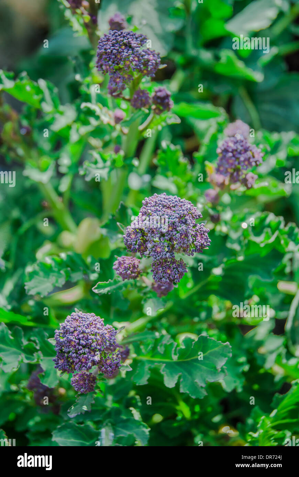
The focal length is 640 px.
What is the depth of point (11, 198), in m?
0.719
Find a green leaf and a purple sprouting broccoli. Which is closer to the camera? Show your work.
Green leaf: at (182, 362), depth ≈ 49.4 cm
Purple sprouting broccoli: at (166, 228), depth ≈ 44.2 cm
Comparison: 44.2 < 49.4
Closer: purple sprouting broccoli
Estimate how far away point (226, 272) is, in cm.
56.5
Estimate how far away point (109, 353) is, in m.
0.460
